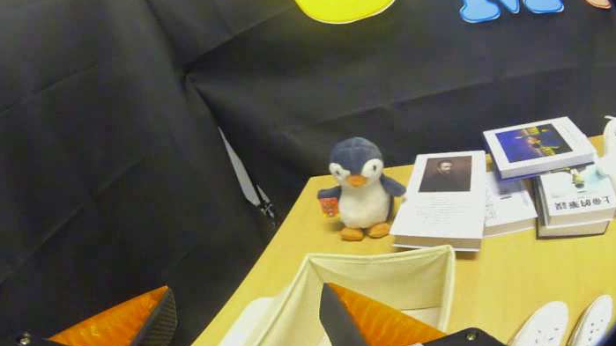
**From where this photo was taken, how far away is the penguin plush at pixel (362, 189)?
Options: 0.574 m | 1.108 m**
0.574 m

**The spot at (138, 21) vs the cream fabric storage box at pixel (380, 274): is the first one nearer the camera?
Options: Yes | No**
No

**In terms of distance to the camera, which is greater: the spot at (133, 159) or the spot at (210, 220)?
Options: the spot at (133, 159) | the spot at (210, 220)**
the spot at (210, 220)

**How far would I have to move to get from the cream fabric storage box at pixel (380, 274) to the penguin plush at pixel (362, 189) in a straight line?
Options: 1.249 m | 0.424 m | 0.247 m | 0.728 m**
0.247 m

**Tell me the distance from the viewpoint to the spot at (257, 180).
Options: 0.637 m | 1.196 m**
1.196 m

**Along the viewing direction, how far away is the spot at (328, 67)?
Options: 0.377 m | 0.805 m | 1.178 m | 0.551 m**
0.805 m

